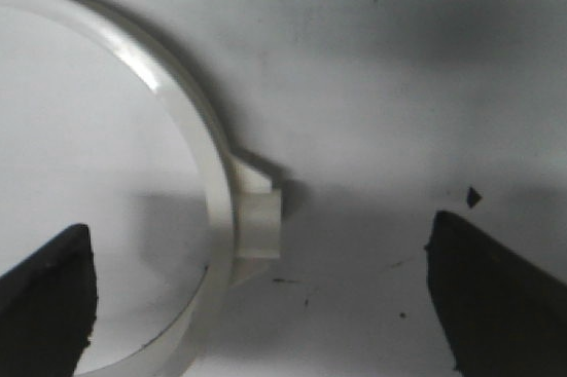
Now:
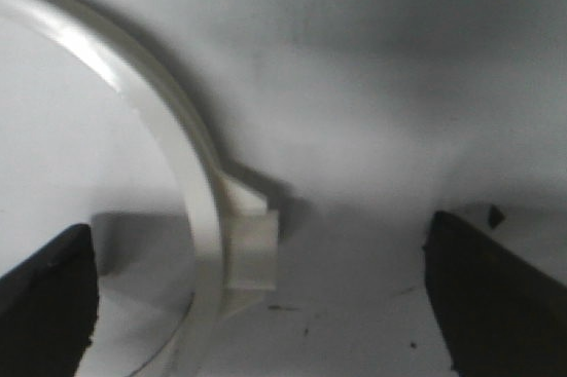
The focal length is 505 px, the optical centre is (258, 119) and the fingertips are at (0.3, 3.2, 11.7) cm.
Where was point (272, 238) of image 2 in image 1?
[275, 214]
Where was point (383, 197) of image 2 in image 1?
[375, 180]
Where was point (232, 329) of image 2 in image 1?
[240, 300]
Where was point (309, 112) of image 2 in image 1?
[308, 104]
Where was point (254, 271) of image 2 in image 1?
[260, 241]
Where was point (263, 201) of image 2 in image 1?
[268, 181]
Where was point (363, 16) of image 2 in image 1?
[356, 23]
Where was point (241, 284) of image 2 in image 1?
[248, 253]
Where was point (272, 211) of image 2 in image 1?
[275, 190]
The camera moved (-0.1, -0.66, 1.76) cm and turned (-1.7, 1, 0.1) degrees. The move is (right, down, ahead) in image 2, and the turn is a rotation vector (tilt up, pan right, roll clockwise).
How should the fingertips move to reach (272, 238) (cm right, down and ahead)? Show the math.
In image 1: (275, 214)
Lens distortion: small
Corrected for the turn = (275, 214) rotated by (1.7, -1, -0.1) degrees = (266, 199)
Parallax in y = 199 - 238 = -39 px
Pixels from centre = 199 - 119 = 80 px
Depth = (focal length · move down - pixels from centre · move ahead) / parallax = (505 · (-0.66) - 80 · 1.76) / (-39) = (-333.3 - 140.8) / (-39) = -474.1 / (-39) = 12.2 cm
Right of the camera = (x - centre x) · depth / focal length = (272 - 258) · 12.2 / 505 = 0.3 cm
Down from the camera = (y - centre y) · depth / focal length = (238 - 119) · 12.2 / 505 = 2.9 cm
From the fingertips = (right, down, depth) - fingertips = (0.3, 2.9, 12.2) - (0.3, 3.2, 11.7) = (0.0, -0.3, 0.5) cm
Between the fingers? maybe
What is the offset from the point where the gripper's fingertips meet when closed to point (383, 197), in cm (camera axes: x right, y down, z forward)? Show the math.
In image 1: (375, 180)
Lens distortion: small
Corrected for the turn = (375, 180) rotated by (1.7, -1, -0.1) degrees = (365, 164)
Parallax in y = 164 - 197 = -33 px
Pixels from centre = 164 - 119 = 45 px
Depth = (focal length · move down - pixels from centre · move ahead) / parallax = (505 · (-0.66) - 45 · 1.76) / (-33) = (-333.3 - 79.2) / (-33) = -412.5 / (-33) = 12.5 cm
Right of the camera = (x - centre x) · depth / focal length = (383 - 258) · 12.5 / 505 = 3.1 cm
Down from the camera = (y - centre y) · depth / focal length = (197 - 119) · 12.5 / 505 = 1.9 cm
From the fingertips = (right, down, depth) - fingertips = (3.1, 1.9, 12.5) - (0.3, 3.2, 11.7) = (2.8, -1.3, 0.8) cm
Between the fingers? maybe
